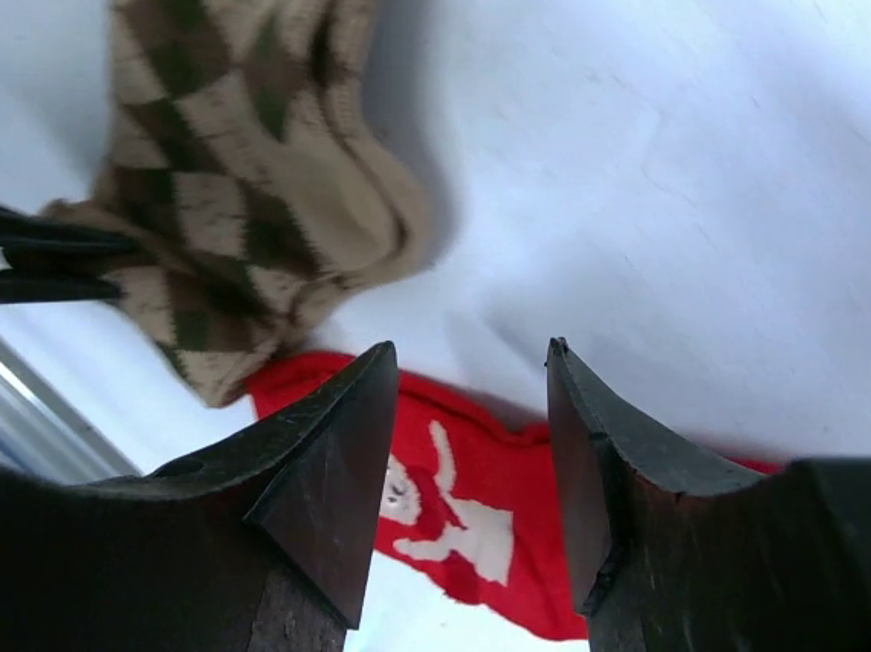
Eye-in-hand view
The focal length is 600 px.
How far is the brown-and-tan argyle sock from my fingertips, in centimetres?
roughly 7.5 centimeters
